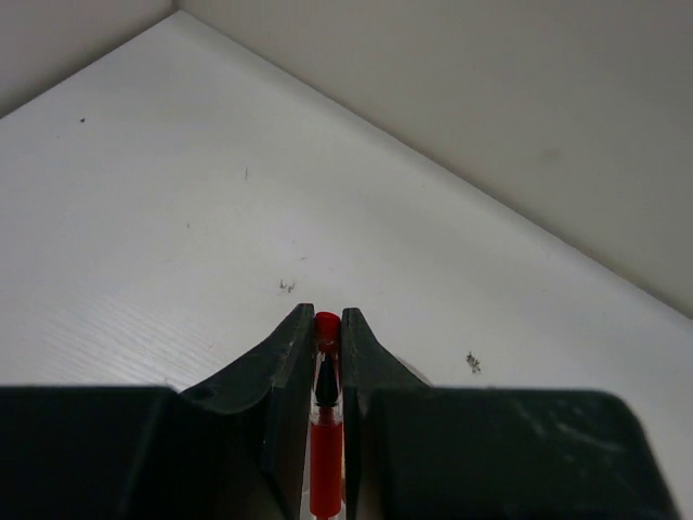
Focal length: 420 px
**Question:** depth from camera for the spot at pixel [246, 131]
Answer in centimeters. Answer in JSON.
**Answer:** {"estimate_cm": 46.2}

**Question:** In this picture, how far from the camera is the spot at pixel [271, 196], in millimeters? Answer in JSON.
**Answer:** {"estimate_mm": 428}

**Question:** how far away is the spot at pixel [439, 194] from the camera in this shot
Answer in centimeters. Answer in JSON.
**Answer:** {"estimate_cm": 53.4}

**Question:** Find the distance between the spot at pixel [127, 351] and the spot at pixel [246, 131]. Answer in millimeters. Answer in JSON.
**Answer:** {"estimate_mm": 268}

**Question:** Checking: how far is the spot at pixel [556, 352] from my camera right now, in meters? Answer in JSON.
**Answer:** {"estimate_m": 0.467}

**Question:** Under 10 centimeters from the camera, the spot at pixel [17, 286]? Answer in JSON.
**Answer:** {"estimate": false}

